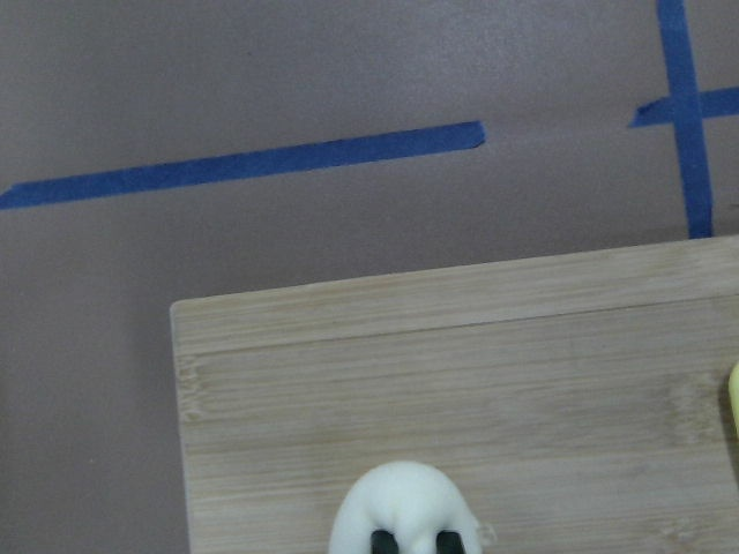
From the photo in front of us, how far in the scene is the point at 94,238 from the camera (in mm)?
208

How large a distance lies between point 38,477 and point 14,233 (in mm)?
95

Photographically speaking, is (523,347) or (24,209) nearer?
(523,347)

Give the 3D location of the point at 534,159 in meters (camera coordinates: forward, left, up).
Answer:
(0.195, -0.060, 0.042)

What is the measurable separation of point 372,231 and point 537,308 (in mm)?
65

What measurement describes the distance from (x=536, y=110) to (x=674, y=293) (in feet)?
0.263

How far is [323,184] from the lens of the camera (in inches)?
7.93

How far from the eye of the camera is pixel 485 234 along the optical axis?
195 mm

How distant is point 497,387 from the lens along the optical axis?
6.89 inches

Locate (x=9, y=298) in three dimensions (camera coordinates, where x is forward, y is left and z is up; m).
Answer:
(0.209, 0.142, -0.009)

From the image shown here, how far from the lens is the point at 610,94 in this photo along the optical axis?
0.638 feet

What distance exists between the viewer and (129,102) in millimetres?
210

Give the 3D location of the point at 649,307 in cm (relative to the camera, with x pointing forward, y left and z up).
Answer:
(17.3, -9.0, -1.0)

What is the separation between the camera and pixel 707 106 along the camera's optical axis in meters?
0.191

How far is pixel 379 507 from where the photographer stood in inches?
6.18

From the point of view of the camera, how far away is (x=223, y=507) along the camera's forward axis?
18.0cm

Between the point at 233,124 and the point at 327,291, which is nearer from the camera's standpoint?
the point at 327,291

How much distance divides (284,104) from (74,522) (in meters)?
0.178

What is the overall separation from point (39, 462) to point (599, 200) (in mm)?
233

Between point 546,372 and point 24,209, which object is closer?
point 546,372

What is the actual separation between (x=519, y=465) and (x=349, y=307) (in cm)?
7.5
